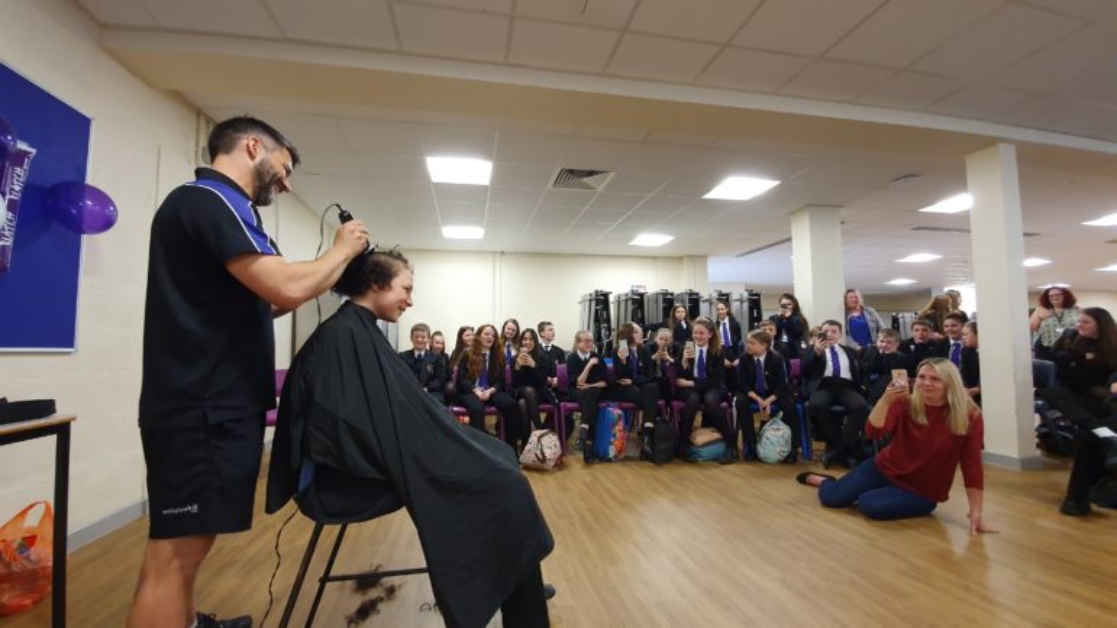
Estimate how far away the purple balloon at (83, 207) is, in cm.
219.1
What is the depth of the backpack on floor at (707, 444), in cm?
409.0
